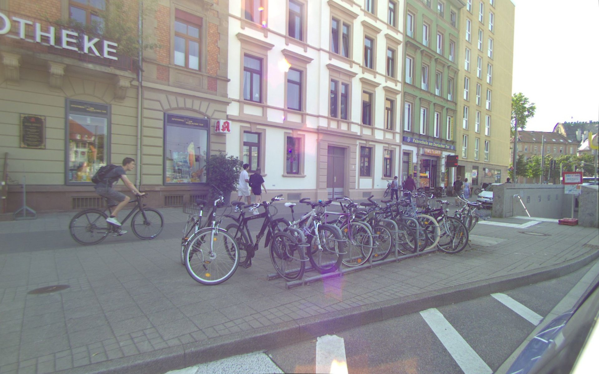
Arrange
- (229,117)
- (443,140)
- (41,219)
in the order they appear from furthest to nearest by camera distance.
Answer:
(443,140) → (229,117) → (41,219)

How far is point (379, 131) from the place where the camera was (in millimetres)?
21033

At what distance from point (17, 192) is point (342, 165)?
14872mm

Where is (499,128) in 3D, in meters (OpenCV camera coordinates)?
(23.13, -6.04, 35.18)

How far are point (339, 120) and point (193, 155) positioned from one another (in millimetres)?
8438

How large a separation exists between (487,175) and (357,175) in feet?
71.5

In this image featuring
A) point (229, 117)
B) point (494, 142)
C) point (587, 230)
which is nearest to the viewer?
point (587, 230)

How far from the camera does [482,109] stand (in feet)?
105

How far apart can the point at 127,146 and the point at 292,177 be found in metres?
7.84

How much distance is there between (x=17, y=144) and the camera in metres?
9.31

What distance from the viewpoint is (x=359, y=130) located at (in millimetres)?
19615

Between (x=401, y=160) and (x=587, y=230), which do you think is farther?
(x=401, y=160)

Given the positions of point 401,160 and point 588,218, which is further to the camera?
point 401,160

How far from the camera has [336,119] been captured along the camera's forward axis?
59.4ft

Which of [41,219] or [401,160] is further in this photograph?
[401,160]

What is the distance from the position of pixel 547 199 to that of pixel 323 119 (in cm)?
1243

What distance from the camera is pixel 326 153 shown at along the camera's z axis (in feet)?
57.4

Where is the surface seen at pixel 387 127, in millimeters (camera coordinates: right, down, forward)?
(6377, -3704, 21386)

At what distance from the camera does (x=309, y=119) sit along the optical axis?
16867mm

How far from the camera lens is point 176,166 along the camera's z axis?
1267 centimetres

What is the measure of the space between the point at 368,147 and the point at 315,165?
5.07 m

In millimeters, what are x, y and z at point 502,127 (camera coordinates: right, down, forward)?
(24075, -6200, 35986)

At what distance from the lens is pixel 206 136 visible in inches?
514
